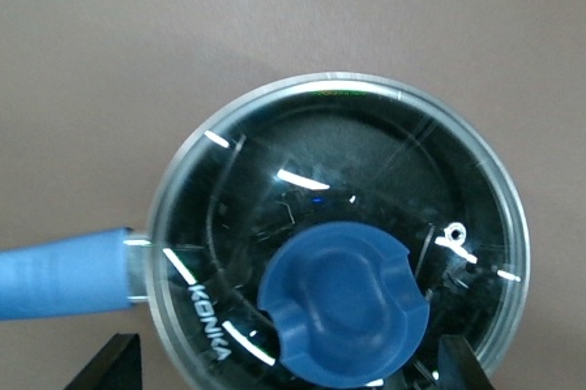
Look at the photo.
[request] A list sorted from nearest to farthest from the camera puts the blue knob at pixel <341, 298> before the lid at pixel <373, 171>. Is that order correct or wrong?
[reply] correct
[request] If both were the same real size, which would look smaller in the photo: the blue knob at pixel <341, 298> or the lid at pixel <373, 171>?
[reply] the lid
